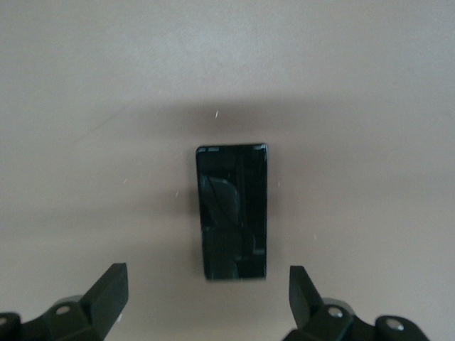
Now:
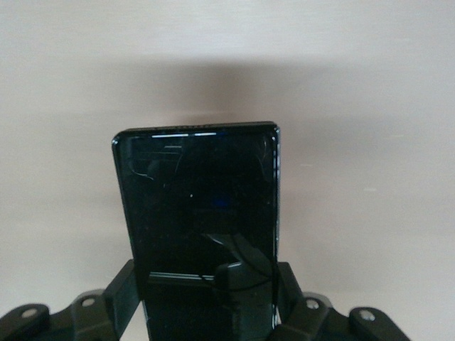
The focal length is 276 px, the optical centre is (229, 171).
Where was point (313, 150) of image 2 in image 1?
[121, 173]
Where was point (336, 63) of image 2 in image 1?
[117, 114]
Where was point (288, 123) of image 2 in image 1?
[97, 157]
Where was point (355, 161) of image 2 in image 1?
[153, 178]
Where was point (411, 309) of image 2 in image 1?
[241, 290]
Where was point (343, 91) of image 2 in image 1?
[128, 131]
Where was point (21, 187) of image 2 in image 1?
out of view
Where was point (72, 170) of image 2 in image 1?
out of view
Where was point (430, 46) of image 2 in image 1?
[174, 97]
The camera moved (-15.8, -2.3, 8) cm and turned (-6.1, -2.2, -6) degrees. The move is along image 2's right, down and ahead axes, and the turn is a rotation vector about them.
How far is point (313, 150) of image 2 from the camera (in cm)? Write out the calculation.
Match in image 1: (121, 173)
Lens distortion: small
Without the rotation = (121, 173) rotated by (6.1, 2.2, 6) degrees = (134, 133)
Disparity in x = 134 − 313 = -179 px
Pixels from centre = 134 − 229 = -95 px
Depth = (focal length × move right − pixels from centre × move ahead) / disparity = (276 × (-15.8) − (-95) × 8) / (-179) = (-4360.8 − (-760)) / (-179) = -3600.8 / (-179) = 20.1 cm
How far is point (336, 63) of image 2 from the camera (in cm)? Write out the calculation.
Match in image 1: (117, 114)
Lens distortion: small
Without the rotation = (117, 114) rotated by (6.1, 2.2, 6) degrees = (134, 72)
Disparity in x = 134 − 336 = -202 px
Pixels from centre = 134 − 229 = -95 px
Depth = (focal length × move right − pixels from centre × move ahead) / disparity = (276 × (-15.8) − (-95) × 8) / (-202) = (-4360.8 − (-760)) / (-202) = -3600.8 / (-202) = 17.8 cm
